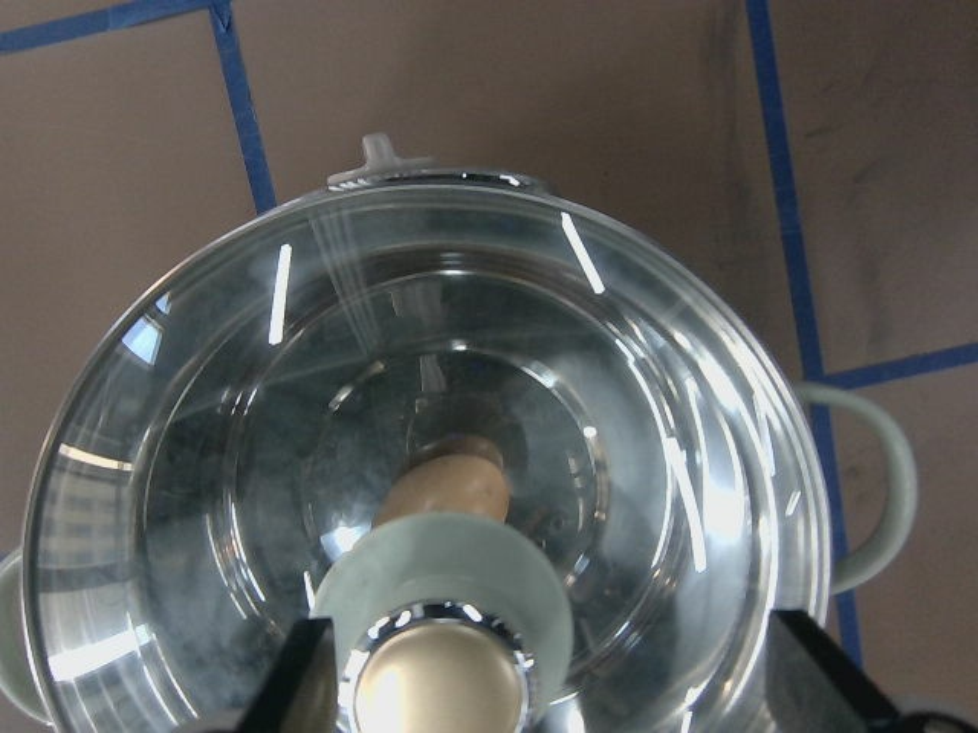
**Question:** Is the fingertip distance to the pot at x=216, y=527 shorter than 0.2 m? Return a boolean.
**Answer:** true

